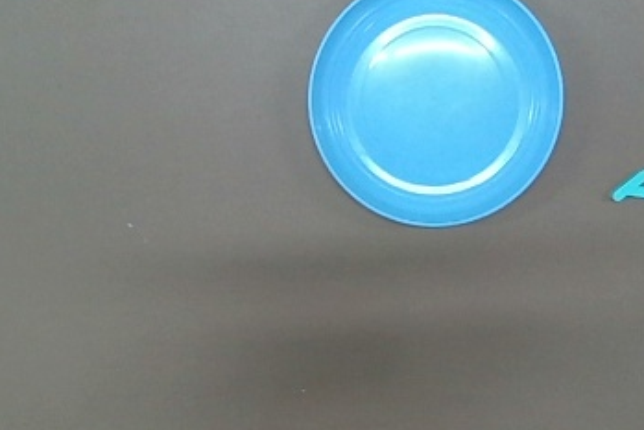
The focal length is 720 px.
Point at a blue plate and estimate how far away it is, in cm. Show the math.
Location: (436, 76)
Opposite edges: (309, 98), (561, 98)
Span in the image = 561 − 309 = 252 px
True span ≈ 19.6 cm
Depth = focal length × true span / span in the image = 720 × 19.6 / 252 = 56.0 cm
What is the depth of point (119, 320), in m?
0.606
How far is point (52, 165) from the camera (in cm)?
58.9
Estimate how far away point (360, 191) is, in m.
0.570
